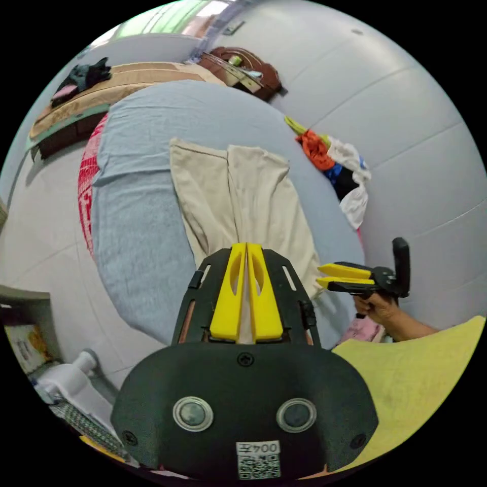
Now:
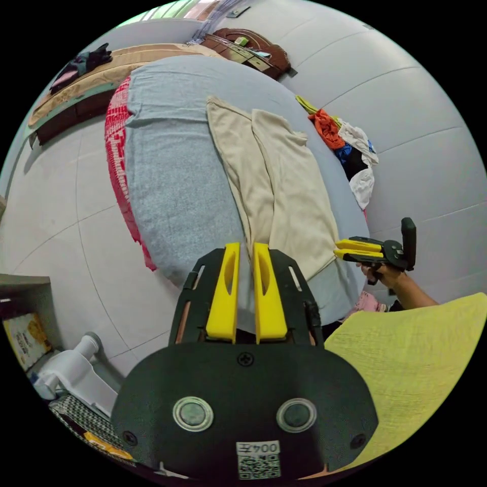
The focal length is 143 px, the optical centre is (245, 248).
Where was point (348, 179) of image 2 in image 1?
[339, 200]
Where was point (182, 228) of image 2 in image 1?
[139, 290]
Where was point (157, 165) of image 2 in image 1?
[117, 229]
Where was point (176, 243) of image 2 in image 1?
[134, 304]
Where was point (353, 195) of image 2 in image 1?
[344, 217]
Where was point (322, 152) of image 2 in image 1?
[308, 177]
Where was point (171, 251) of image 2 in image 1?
[131, 310]
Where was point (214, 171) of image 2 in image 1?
[170, 229]
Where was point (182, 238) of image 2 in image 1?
[139, 299]
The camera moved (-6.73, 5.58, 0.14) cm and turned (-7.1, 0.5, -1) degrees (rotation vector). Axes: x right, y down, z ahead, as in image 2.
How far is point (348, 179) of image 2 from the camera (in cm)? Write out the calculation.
Match in image 1: (339, 200)
Lens distortion: too large to triangulate
Depth by eye ≈ 64.1 cm
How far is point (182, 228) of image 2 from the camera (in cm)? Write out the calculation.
Match in image 1: (139, 290)
Lens distortion: too large to triangulate
Depth by eye ≈ 15.1 cm
